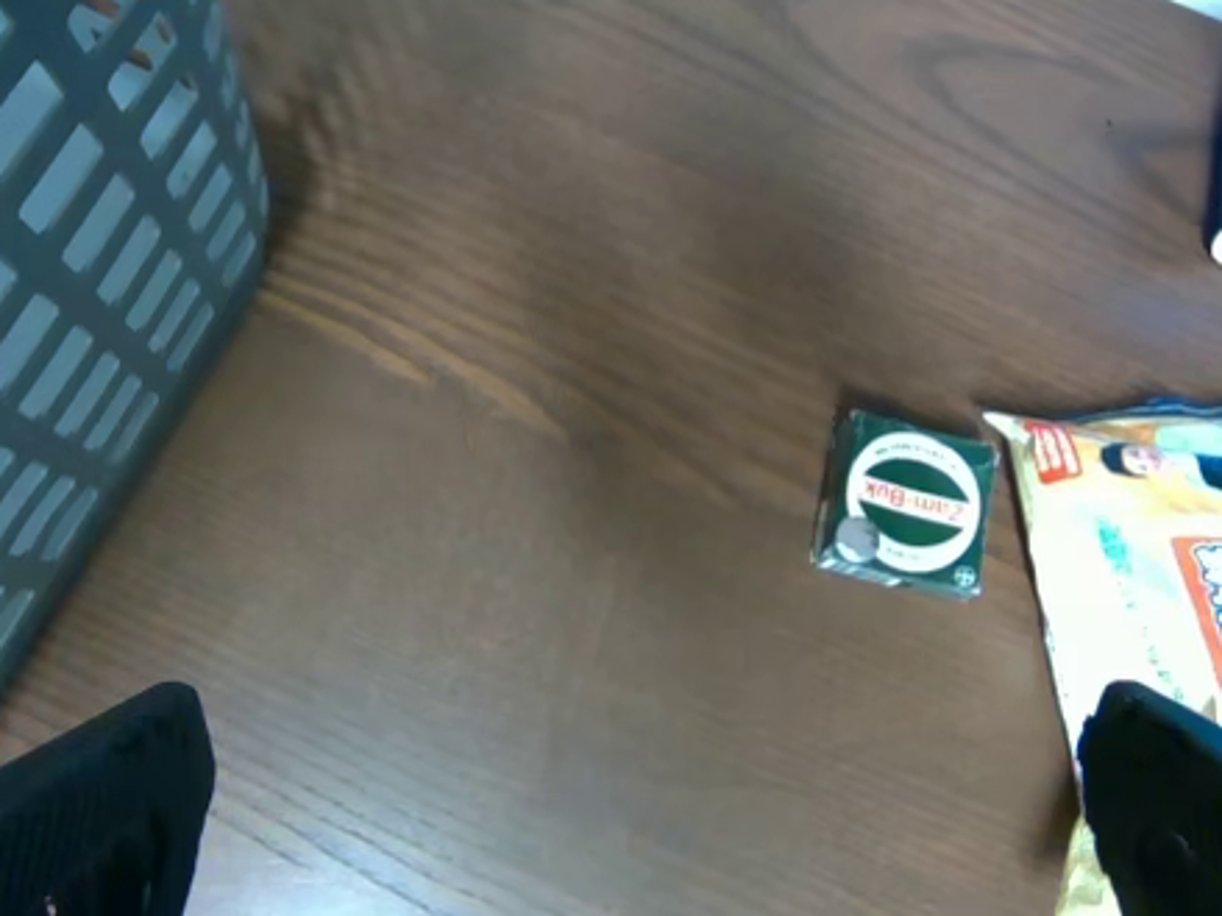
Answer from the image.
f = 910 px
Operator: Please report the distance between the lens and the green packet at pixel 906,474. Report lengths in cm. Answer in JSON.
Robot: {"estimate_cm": 35.9}
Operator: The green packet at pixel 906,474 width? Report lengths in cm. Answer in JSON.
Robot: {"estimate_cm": 6.4}
